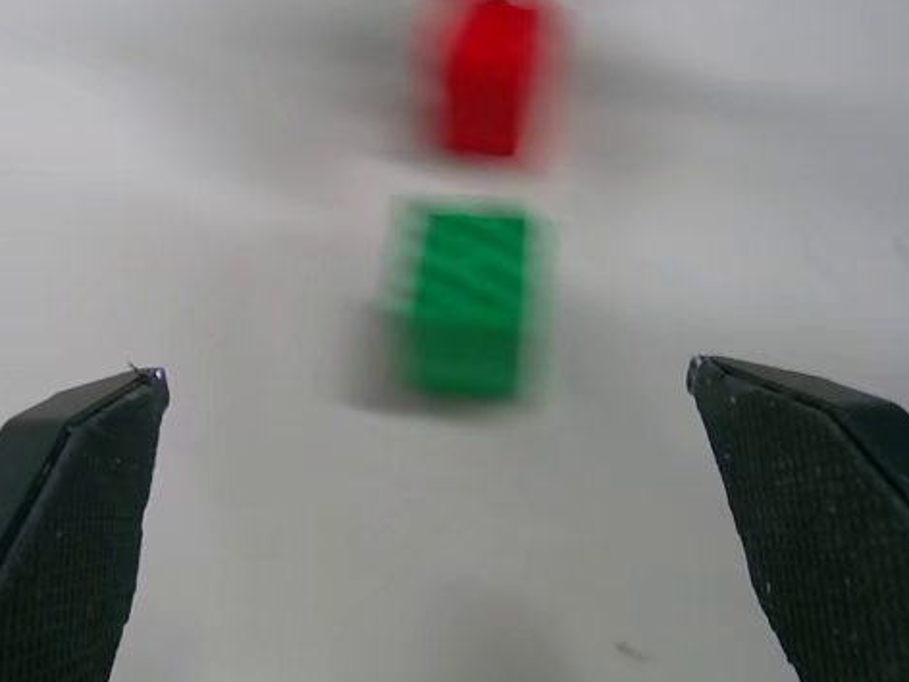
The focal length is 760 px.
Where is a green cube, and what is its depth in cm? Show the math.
Position in the image: (468, 297)
Endpoints: (457, 400), (467, 206)
Apparent size = sqrt((467 - 457)^2 + (400 - 206)^2) = 194 px
Physical size: about 4.4 cm
Distance from the camera = focal length * physical size / apparent size = 760 * 4.4 / 194 = 17.2 cm
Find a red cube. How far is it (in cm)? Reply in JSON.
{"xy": [488, 64], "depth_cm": 19.3}
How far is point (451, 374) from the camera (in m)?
0.168
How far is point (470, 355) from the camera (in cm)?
16.2
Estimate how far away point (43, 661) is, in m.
0.064
